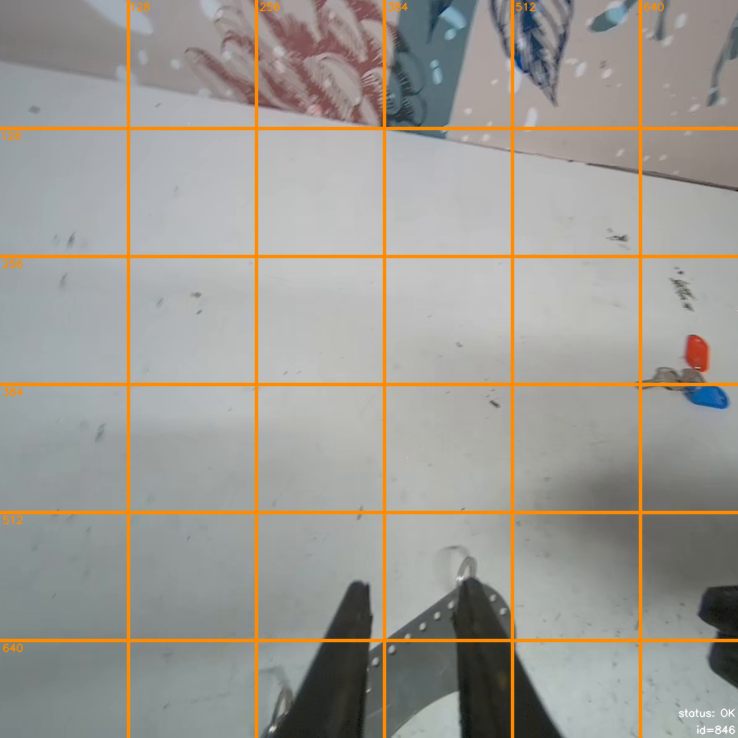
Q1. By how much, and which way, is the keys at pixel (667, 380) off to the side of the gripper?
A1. Right: 244 mm

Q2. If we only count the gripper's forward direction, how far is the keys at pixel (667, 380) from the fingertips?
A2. 276 mm

